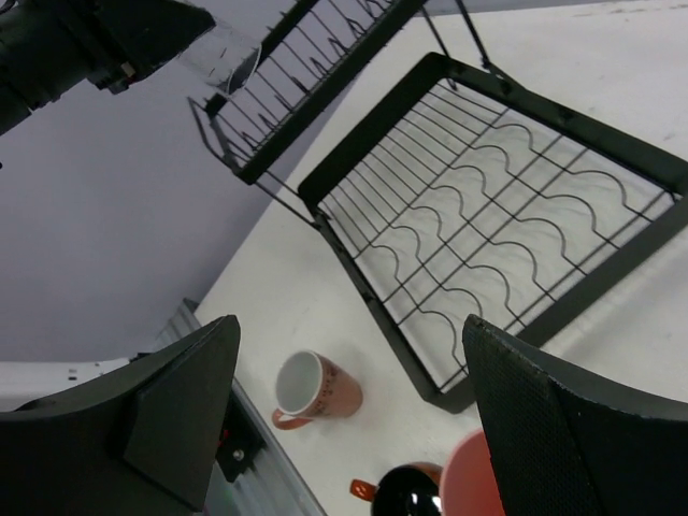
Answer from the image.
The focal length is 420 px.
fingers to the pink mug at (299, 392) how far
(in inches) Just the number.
13.4
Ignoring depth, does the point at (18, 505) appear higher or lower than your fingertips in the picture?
lower
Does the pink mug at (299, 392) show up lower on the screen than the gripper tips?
yes
